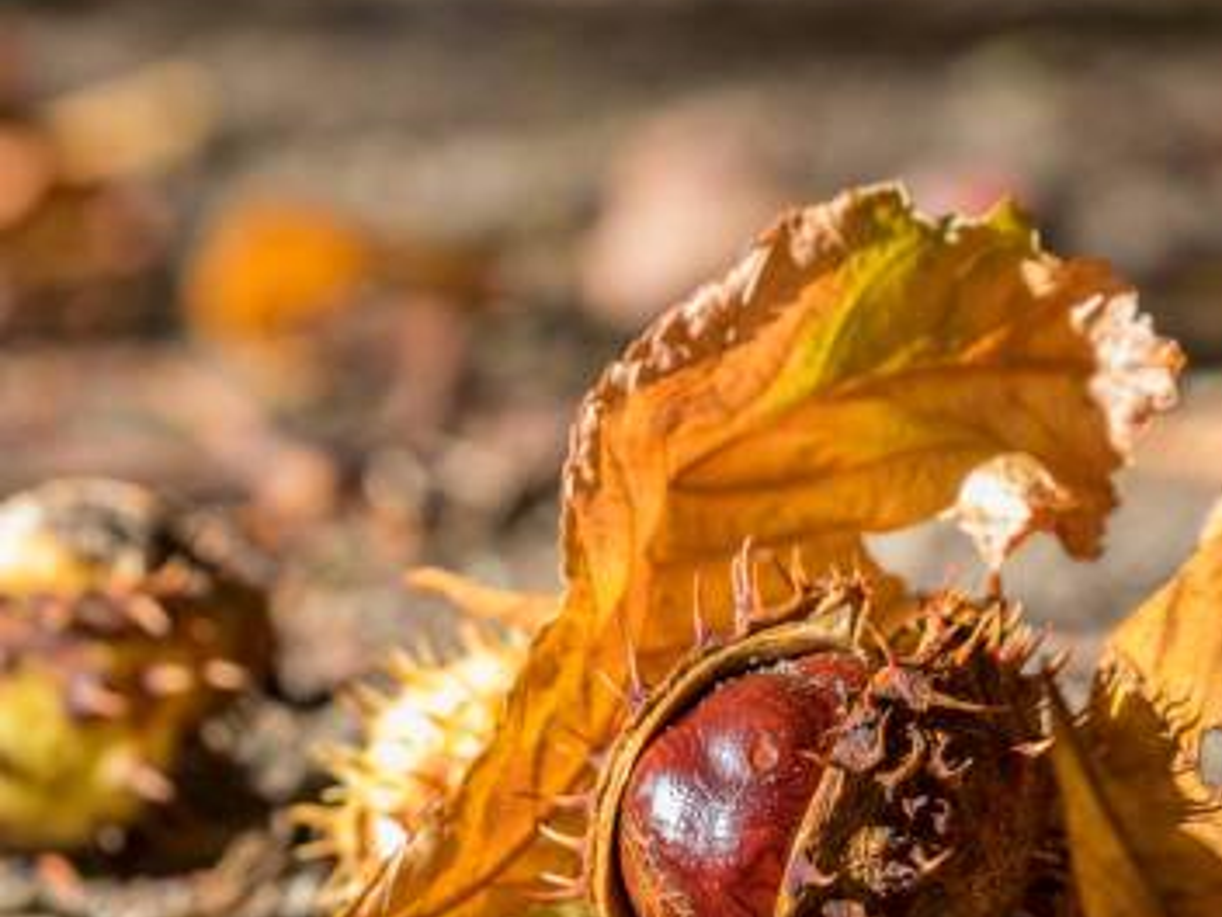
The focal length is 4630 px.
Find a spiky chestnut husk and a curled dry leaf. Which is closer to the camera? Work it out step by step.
Spiky chestnut husk: pixel (834, 811), depth ≈ 46.9 cm
Curled dry leaf: pixel (789, 481), depth ≈ 51.9 cm
Depths: 46.9 < 51.9
Closer: spiky chestnut husk
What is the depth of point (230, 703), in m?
0.616
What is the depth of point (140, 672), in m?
0.599
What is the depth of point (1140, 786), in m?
0.489
